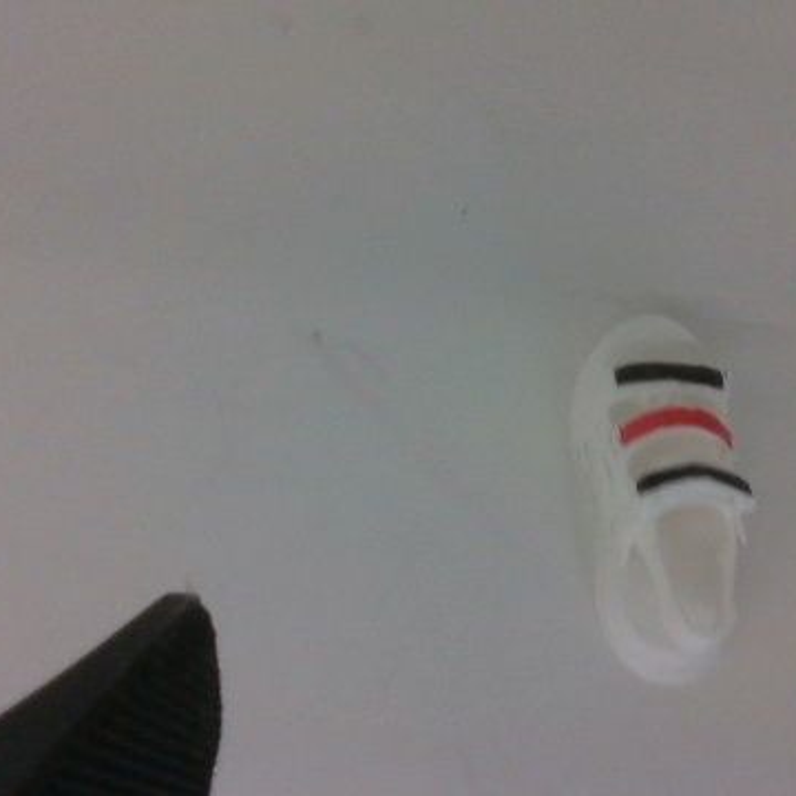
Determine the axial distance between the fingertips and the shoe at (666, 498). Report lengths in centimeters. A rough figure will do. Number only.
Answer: 23
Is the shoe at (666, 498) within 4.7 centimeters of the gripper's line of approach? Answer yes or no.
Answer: No.
